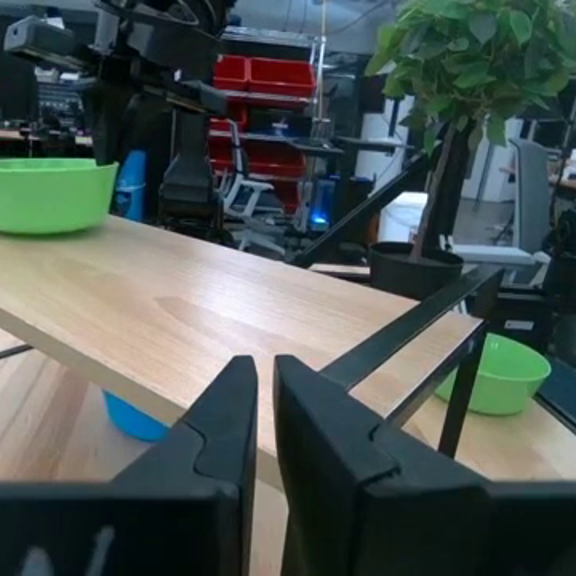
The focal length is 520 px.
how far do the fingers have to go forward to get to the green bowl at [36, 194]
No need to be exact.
11 in
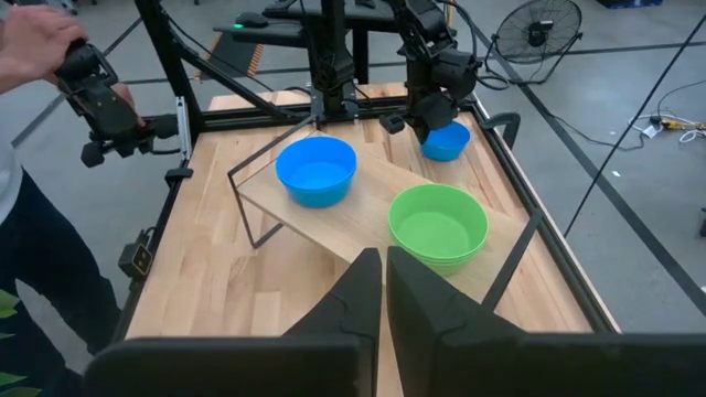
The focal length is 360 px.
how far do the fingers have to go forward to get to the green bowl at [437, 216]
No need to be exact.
14 in
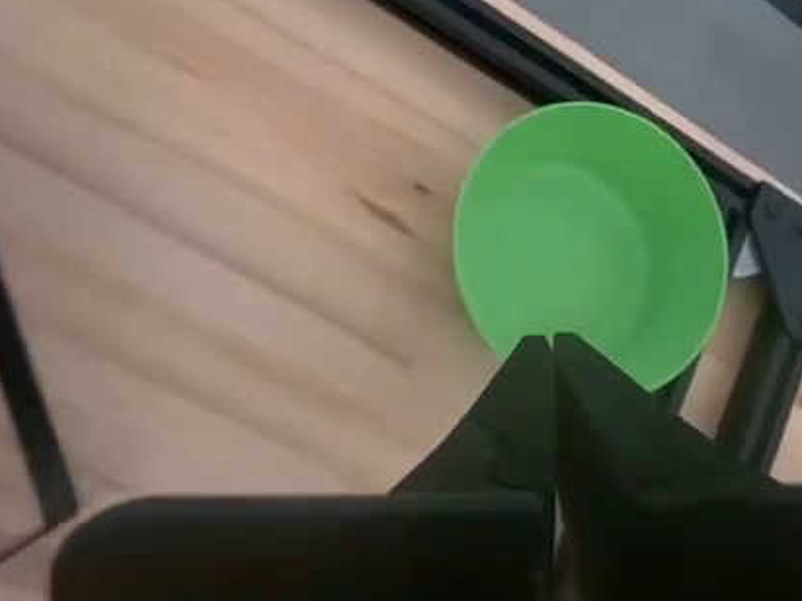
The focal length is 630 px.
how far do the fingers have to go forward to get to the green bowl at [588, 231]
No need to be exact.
7 in
